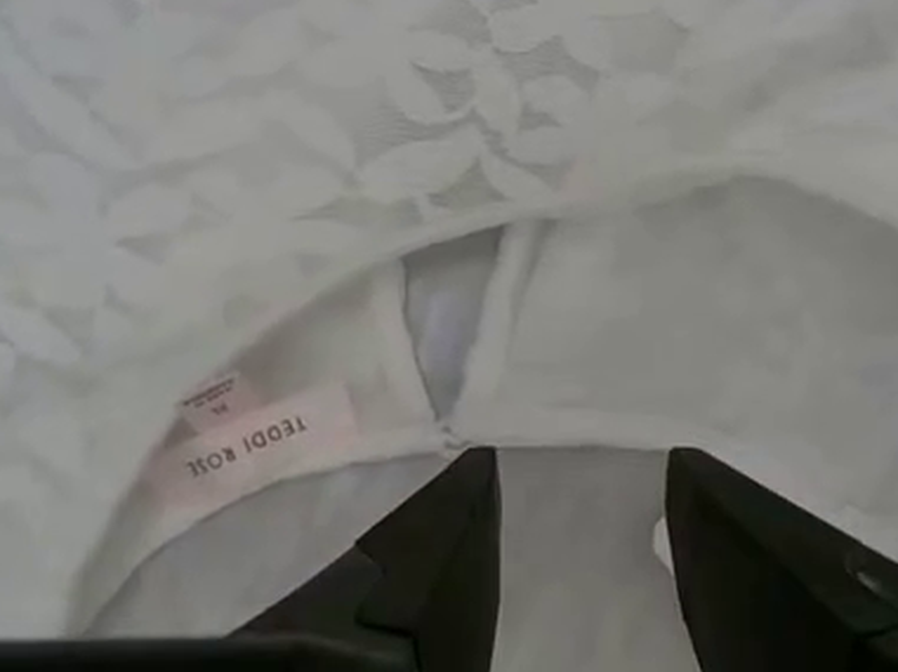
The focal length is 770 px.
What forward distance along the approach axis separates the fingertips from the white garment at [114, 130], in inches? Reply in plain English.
Projected onto the approach axis, the distance from the fingertips to the white garment at [114, 130] comes to 3.1 in.
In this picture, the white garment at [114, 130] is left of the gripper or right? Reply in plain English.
To center on the white garment at [114, 130], the arm must translate left.
